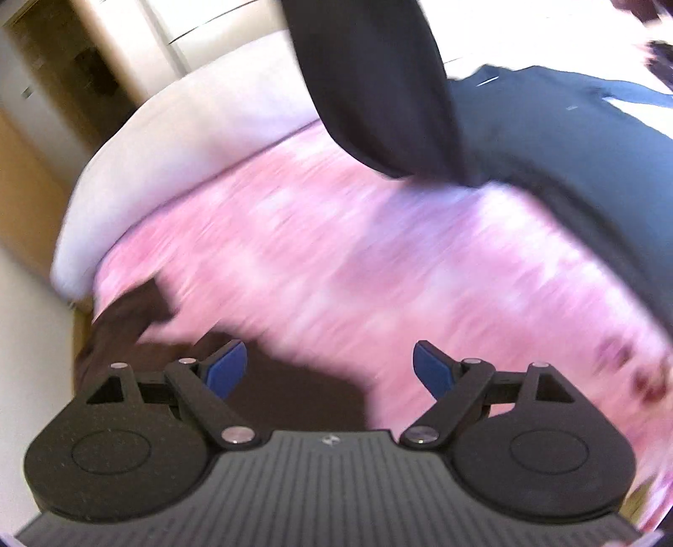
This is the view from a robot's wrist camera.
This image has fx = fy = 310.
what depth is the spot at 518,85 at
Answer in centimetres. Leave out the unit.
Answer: 43.4
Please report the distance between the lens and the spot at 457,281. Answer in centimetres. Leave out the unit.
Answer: 27.6
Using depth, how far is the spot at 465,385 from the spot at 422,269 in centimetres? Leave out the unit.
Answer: 22.0
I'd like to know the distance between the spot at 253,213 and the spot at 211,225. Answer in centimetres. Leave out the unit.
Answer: 7.0
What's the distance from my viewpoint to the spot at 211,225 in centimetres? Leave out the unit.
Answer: 42.4
